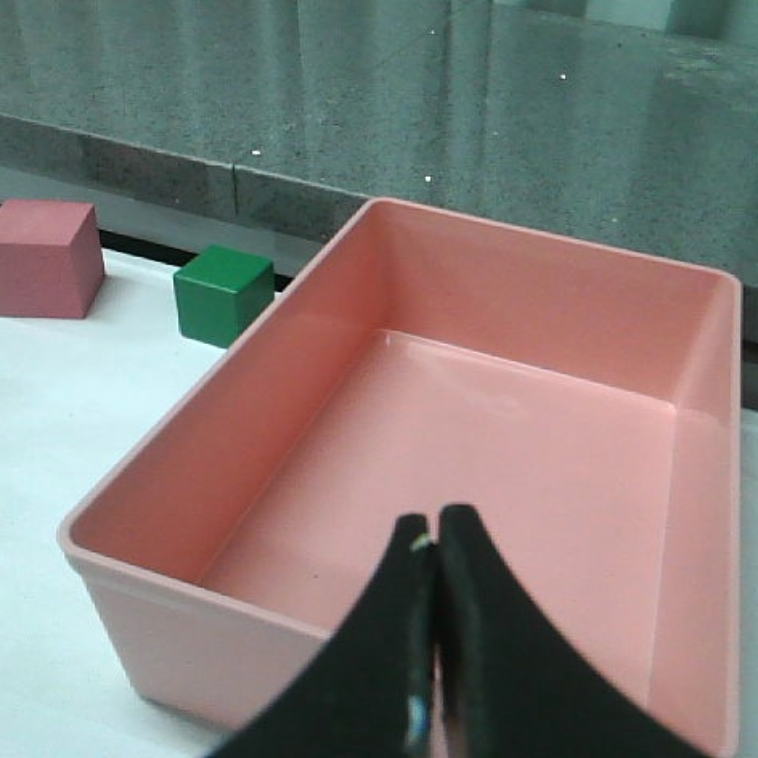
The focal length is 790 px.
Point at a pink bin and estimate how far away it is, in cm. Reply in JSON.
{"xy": [405, 277], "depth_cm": 53.8}
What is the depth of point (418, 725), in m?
0.065
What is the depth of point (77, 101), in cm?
61.9
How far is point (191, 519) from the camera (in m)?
0.364
